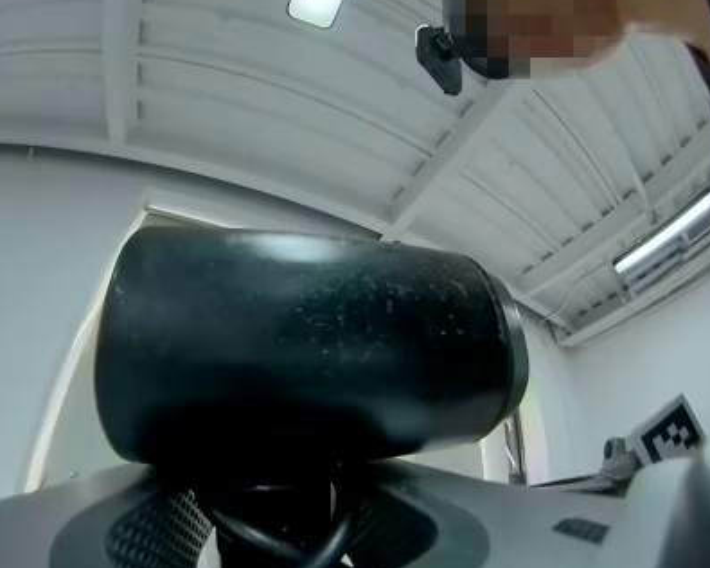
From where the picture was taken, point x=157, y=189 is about 54 in away.
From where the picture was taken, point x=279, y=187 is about 67 in away.
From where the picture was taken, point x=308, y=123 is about 62 in away.
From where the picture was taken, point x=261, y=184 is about 65 in away.
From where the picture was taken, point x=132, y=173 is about 53 in away.
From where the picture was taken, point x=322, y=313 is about 3 in away.
